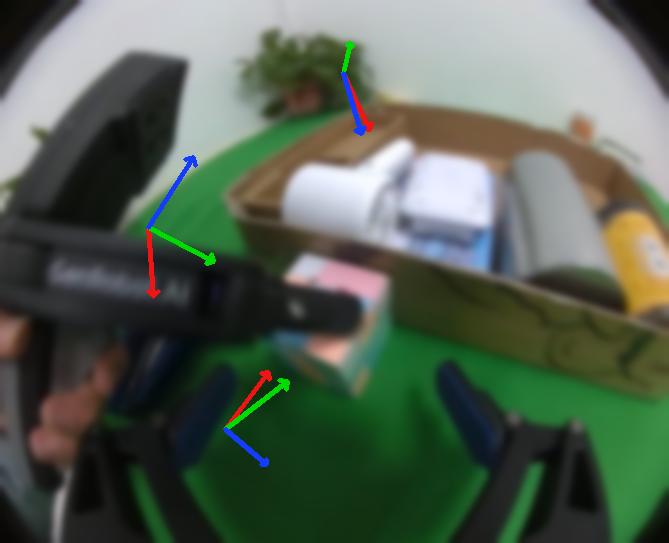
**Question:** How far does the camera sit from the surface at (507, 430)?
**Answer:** Approximately 6.2 cm

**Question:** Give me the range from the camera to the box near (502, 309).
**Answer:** Approximately 12.5 cm

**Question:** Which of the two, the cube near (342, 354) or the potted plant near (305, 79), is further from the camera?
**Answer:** The potted plant

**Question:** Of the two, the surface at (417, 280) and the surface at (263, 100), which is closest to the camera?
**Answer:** The surface at (417, 280)

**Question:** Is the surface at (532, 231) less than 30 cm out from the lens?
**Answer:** Yes

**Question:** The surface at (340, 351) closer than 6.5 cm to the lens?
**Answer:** No

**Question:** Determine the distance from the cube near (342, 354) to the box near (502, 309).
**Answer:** Approximately 9.5 cm

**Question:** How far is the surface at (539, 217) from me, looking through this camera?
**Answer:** Approximately 12.7 cm

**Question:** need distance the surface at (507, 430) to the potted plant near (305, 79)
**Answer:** Approximately 102.1 cm

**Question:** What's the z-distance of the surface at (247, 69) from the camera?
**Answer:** Approximately 62.1 cm

